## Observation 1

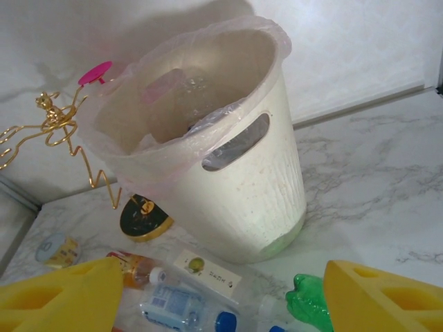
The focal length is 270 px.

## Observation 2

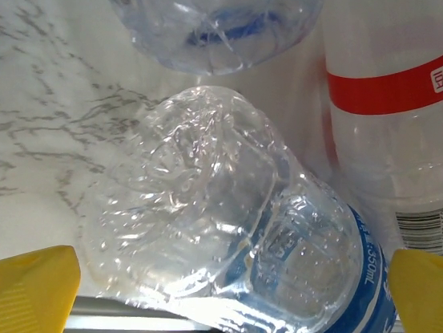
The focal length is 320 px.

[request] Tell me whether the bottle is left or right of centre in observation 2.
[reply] right
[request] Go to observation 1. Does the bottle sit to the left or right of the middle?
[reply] left
